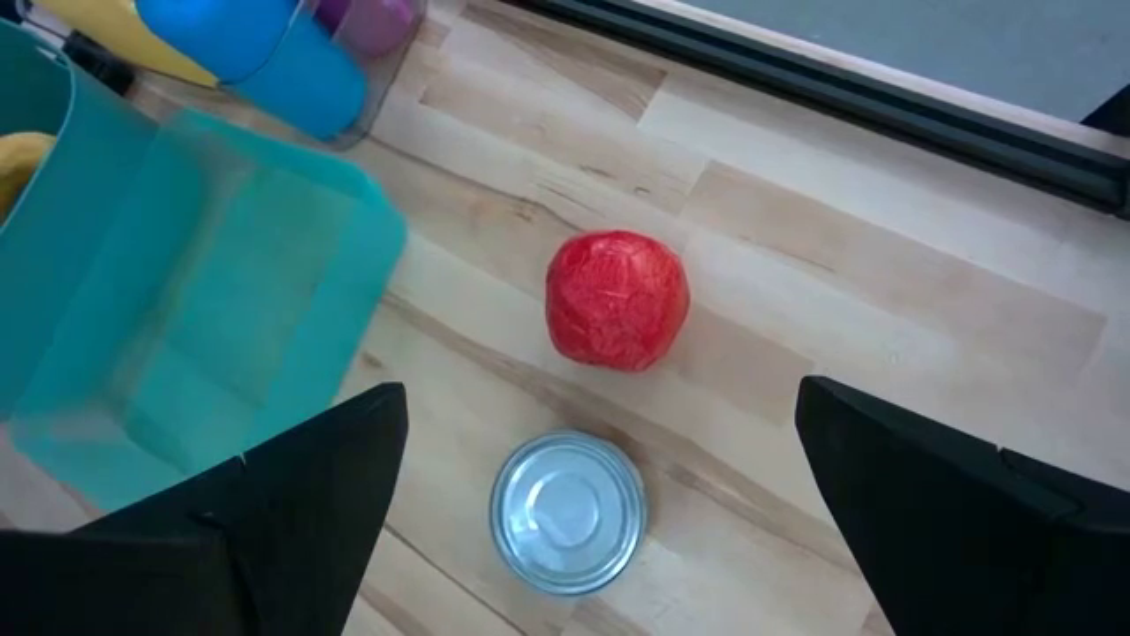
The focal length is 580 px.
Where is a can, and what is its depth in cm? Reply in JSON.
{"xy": [567, 495], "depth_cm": 30.8}
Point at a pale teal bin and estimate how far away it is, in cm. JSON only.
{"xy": [241, 248], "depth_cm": 44.4}
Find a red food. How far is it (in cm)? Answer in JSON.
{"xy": [618, 292], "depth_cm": 28.0}
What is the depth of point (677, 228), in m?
0.357
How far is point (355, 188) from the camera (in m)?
0.397
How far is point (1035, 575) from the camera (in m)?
0.061
